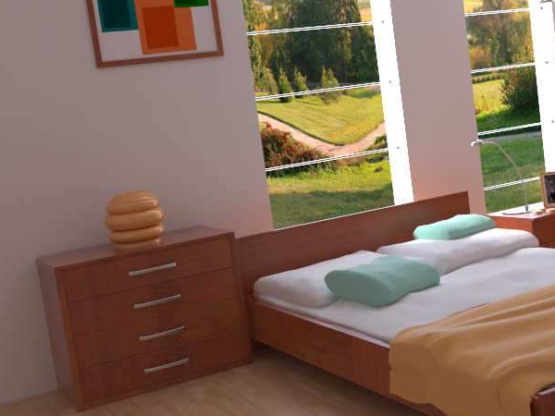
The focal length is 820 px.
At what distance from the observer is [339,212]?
678cm

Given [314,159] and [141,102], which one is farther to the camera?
[314,159]

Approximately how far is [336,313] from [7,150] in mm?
1638

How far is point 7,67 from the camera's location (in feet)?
11.9

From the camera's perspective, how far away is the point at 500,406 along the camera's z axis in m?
2.28

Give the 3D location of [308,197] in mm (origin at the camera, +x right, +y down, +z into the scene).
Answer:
(252, -87, 6683)

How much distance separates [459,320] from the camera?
2.82m

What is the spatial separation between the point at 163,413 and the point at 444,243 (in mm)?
1537

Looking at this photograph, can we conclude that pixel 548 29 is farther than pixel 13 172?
Yes

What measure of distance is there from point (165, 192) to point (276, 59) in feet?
9.21

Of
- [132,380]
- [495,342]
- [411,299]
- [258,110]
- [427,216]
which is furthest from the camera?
[258,110]

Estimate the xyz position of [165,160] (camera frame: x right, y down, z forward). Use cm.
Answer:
(-55, -23, 398)

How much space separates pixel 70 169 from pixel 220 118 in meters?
0.79

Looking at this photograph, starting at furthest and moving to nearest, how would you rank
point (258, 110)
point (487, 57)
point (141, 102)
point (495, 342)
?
point (487, 57)
point (258, 110)
point (141, 102)
point (495, 342)

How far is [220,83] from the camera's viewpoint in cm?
409

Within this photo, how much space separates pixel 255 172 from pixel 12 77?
49.8 inches

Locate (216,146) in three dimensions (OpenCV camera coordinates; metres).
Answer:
(-0.30, -0.31, 4.10)

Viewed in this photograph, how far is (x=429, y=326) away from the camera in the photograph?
2812 mm

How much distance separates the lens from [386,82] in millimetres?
4629

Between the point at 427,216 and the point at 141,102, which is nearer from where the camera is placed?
the point at 141,102

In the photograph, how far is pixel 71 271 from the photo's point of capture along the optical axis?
3395mm

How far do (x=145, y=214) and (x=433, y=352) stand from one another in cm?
154

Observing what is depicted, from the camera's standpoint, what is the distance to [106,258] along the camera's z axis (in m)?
3.45
